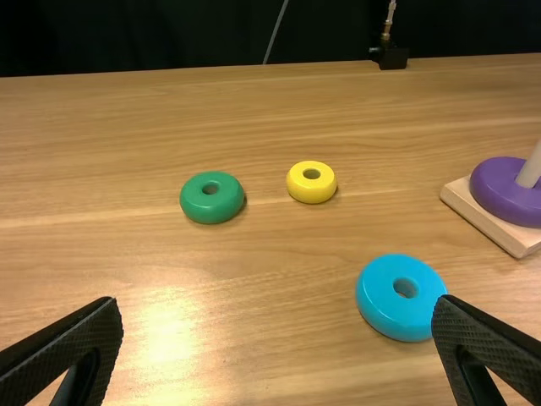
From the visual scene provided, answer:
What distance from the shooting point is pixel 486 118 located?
1.426 feet

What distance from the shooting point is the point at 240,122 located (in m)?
0.428

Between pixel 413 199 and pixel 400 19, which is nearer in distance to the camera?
pixel 413 199

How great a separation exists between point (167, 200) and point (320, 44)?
44.9cm

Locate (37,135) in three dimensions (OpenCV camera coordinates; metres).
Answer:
(-0.292, -0.081, 0.405)

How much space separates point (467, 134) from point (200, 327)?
38.1 centimetres

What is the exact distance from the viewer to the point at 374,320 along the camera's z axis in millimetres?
212

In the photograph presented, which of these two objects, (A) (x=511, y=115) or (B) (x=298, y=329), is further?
(A) (x=511, y=115)

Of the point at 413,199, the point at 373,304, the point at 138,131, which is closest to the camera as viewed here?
the point at 373,304

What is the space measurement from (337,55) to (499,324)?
0.640m

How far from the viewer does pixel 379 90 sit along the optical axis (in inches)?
19.61

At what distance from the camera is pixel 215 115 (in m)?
0.442

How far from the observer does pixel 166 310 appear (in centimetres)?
23.1

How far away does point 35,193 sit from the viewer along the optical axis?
325mm

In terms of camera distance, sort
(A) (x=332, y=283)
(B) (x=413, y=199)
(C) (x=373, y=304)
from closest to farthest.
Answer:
(C) (x=373, y=304), (A) (x=332, y=283), (B) (x=413, y=199)

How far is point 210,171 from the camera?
1.150 feet

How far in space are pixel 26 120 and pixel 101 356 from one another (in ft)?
1.584

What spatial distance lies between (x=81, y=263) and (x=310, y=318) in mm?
184

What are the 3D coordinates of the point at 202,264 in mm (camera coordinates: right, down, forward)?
(-56, 50, 261)

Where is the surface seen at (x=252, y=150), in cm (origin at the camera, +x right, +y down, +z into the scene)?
(-2.4, -5.9, 37.9)

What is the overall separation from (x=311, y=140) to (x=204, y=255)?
7.84 inches

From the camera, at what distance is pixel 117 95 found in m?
0.489
